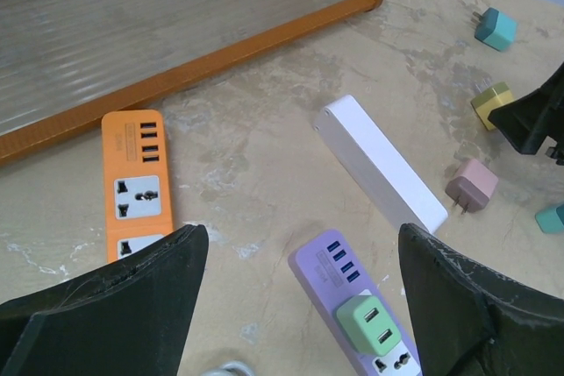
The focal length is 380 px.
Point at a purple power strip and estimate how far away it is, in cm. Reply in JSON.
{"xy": [319, 261], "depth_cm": 32.7}
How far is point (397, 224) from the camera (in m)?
0.38
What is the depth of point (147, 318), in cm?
9.7
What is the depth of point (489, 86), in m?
0.49
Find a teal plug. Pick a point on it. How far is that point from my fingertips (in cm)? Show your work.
Where the fingertips would meet: at (301, 233), depth ≈ 14.8 cm
Teal plug: at (495, 29), depth ≈ 49.5 cm
Ahead = object depth - fingertip depth = 49.5 - 14.8 = 34.7 cm
Right of the fingertips ≈ 23.7 cm
Down from the fingertips ≈ -21.0 cm
Distance = √(ahead² + right² + down²) = √(34.7² + 23.7² + (-21.0)²) = 47.0 cm
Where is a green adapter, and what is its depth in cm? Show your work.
Location: (363, 318)
Edge pixels: (351, 299), (386, 353)
Span in the image = √((386 - 351)² + (353 - 299)²) = 64 px
Real span ≈ 4.5 cm
Distance = focal length · real span / span in the image = 380 · 4.5 / 64 = 26.7 cm
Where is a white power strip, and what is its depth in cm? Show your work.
Location: (384, 174)
Edge pixels: (326, 106), (431, 233)
Span in the image = √((431 - 326)² + (233 - 106)²) = 165 px
Real span ≈ 15.3 cm
Distance = focal length · real span / span in the image = 380 · 15.3 / 165 = 35.2 cm
